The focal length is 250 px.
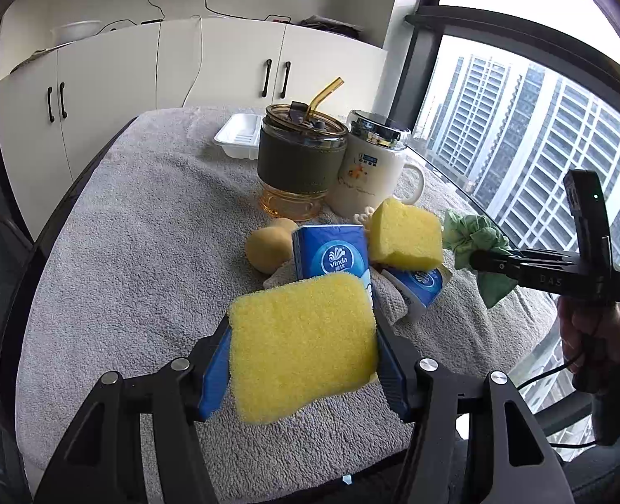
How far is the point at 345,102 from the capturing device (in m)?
0.80

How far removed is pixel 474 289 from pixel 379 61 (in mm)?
858

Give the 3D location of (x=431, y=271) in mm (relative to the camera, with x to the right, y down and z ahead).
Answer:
(115, 18, 220)

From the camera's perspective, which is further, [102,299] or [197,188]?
[197,188]

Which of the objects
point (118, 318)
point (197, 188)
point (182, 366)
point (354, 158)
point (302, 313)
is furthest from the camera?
point (197, 188)

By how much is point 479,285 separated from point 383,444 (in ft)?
0.59

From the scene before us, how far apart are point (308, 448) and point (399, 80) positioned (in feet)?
3.40

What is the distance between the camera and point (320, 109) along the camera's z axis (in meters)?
0.79

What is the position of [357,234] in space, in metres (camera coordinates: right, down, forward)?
(0.036, -0.013, 0.186)

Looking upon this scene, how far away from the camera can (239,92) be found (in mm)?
660

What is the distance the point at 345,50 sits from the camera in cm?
64.8

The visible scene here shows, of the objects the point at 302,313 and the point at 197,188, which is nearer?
the point at 302,313

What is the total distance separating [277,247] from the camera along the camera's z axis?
0.20m

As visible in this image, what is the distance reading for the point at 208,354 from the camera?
0.08 m

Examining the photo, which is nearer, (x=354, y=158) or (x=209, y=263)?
(x=209, y=263)

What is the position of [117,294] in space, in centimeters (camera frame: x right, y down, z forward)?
(-15.8, 3.5, 16.4)

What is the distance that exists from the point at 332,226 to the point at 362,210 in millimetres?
126

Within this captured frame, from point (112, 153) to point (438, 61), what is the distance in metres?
1.03

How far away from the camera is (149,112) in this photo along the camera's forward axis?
51.7cm

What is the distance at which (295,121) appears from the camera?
22.6 cm

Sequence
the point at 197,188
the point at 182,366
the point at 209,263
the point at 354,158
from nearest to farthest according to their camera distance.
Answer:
the point at 182,366 < the point at 209,263 < the point at 354,158 < the point at 197,188

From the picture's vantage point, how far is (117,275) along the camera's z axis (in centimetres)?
17.6

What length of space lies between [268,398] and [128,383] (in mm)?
51
